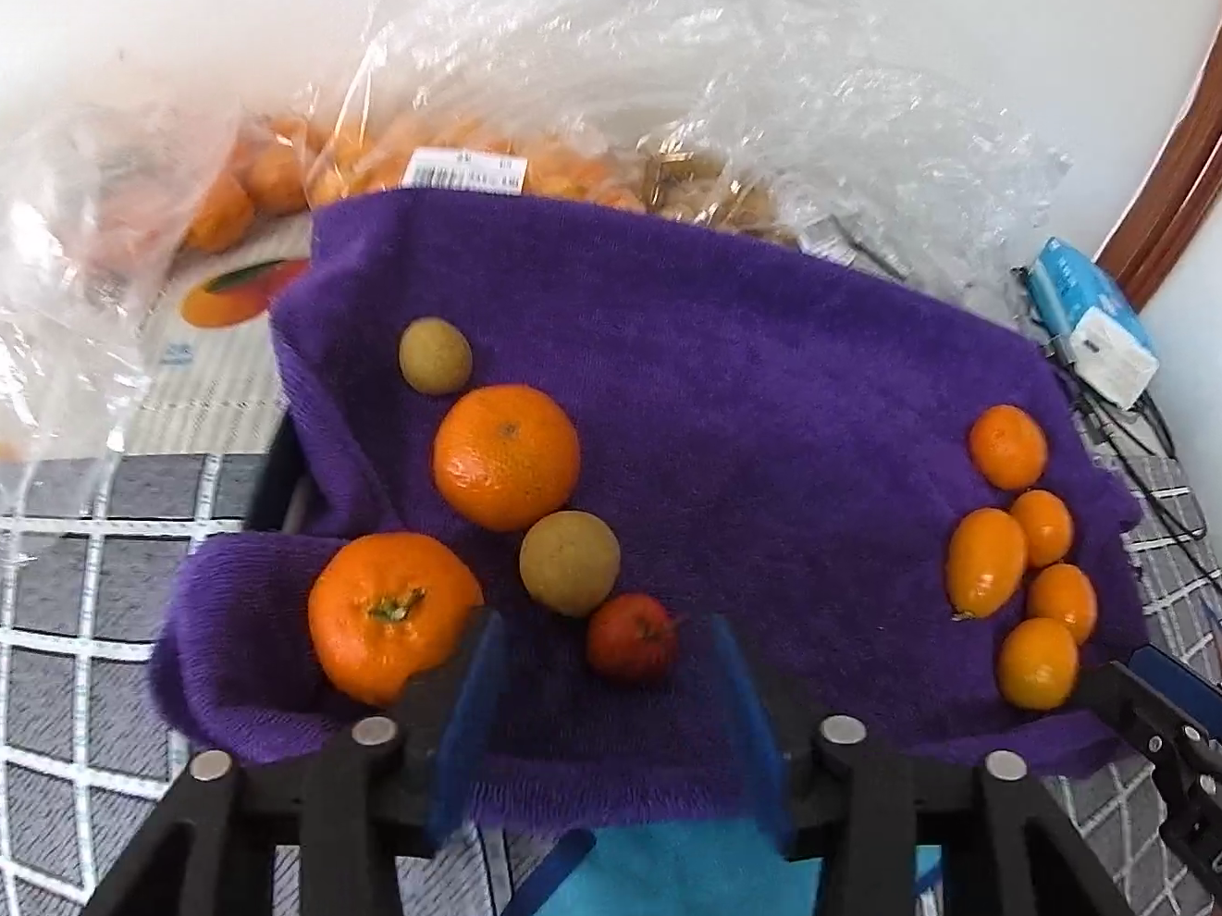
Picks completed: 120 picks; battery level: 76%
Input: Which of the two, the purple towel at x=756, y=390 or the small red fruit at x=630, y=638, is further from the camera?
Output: the purple towel
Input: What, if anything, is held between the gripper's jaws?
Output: The gripper is not holding anything between its jaws.
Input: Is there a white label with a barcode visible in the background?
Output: Yes, there is.
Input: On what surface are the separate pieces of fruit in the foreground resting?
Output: A purple cloth
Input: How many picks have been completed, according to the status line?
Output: 120 picks
